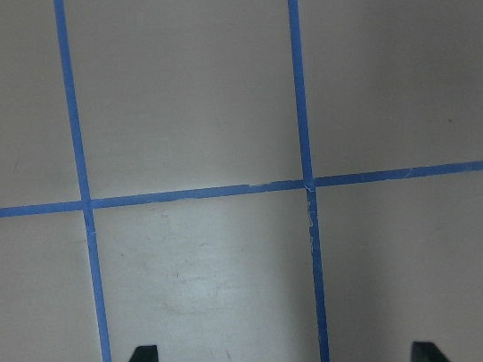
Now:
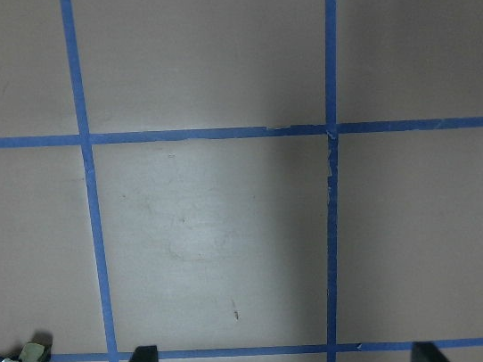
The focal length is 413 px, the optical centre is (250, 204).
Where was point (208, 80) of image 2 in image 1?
[194, 146]
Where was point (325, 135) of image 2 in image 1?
[304, 189]
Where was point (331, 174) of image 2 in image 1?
[312, 224]
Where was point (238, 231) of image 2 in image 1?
[229, 283]
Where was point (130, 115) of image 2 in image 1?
[126, 181]
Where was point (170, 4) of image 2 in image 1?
[159, 85]
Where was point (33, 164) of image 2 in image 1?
[40, 229]
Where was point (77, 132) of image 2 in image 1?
[79, 198]
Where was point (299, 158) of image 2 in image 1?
[282, 211]
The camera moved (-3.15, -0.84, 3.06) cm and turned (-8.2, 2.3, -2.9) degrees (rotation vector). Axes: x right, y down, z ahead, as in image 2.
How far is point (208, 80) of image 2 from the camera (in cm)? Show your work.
In image 1: (194, 146)
Lens distortion: small
Without the rotation = (194, 146) rotated by (8.2, -2.3, 2.9) degrees = (180, 80)
Disparity in x = 180 - 208 = -28 px
Pixels from centre = 180 - 250 = -70 px
Depth = (focal length · move right - pixels from centre · move ahead) / disparity = (413 · (-3.15) - (-70) · 3.06) / (-28) = (-1300.95 - (-214.2)) / (-28) = -1086.75 / (-28) = 38.8 cm
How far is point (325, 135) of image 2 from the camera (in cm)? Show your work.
In image 1: (304, 189)
Lens distortion: small
Without the rotation = (304, 189) rotated by (8.2, -2.3, 2.9) degrees = (290, 132)
Disparity in x = 290 - 325 = -35 px
Pixels from centre = 290 - 250 = 40 px
Depth = (focal length · move right - pixels from centre · move ahead) / disparity = (413 · (-3.15) - 40 · 3.06) / (-35) = (-1300.95 - 122.4) / (-35) = -1423.35 / (-35) = 40.7 cm
